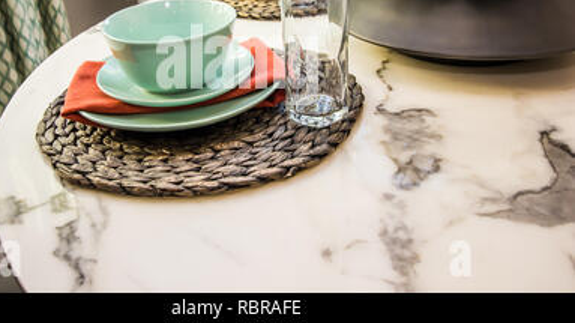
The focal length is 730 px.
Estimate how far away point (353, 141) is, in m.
0.801
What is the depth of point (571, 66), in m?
0.930
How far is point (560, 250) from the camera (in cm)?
64.3
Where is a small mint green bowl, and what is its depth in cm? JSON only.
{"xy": [170, 42], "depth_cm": 78.5}
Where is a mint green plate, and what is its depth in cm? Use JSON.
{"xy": [182, 114], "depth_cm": 83.0}
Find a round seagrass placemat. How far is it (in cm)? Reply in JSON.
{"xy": [189, 152], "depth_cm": 78.8}
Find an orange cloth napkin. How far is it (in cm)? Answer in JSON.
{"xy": [113, 105], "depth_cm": 83.5}
